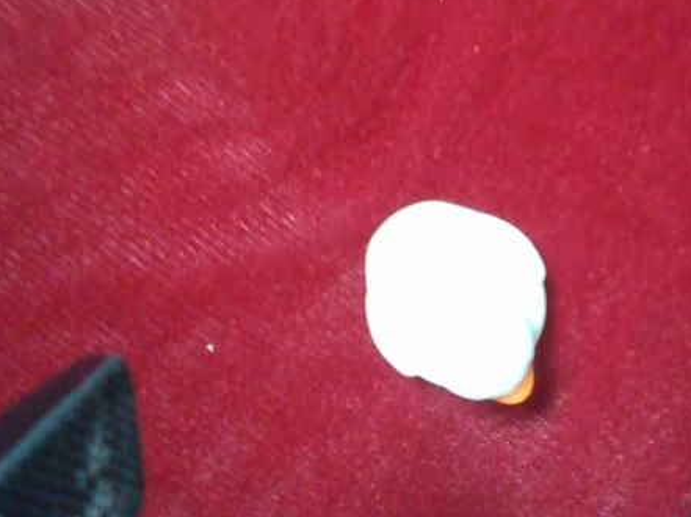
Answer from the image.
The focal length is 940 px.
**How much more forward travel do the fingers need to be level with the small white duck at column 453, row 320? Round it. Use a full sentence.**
Only counting the approach direction, the small white duck at column 453, row 320 is forward of the fingertip plane by 9 cm.

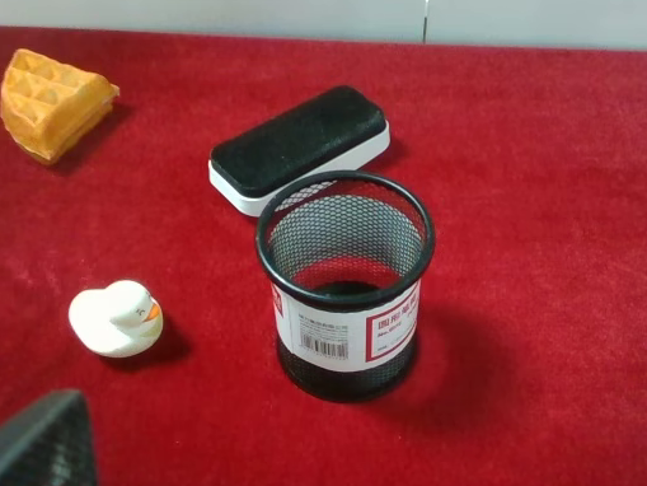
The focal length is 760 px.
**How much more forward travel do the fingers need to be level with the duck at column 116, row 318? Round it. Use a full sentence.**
Only counting the approach direction, the duck at column 116, row 318 is forward of the fingertip plane by 28 cm.

